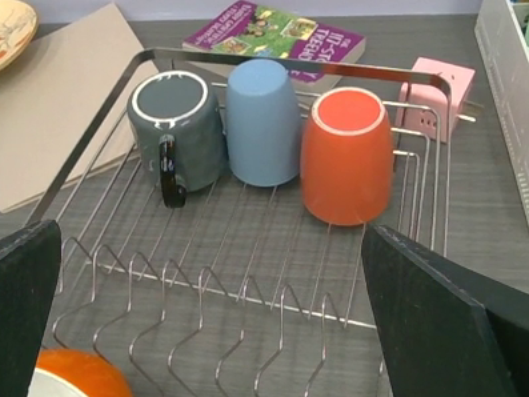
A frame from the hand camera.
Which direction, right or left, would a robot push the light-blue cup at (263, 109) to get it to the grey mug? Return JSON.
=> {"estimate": "left"}
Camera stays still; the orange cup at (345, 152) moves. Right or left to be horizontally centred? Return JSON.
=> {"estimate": "left"}
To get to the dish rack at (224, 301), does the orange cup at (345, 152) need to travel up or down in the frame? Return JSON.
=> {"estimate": "down"}
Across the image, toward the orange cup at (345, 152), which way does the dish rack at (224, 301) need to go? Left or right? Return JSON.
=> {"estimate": "right"}
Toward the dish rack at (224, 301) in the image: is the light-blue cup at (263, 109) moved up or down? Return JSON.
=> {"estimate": "down"}
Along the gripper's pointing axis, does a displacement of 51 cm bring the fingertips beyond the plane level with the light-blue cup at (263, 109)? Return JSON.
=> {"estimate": true}
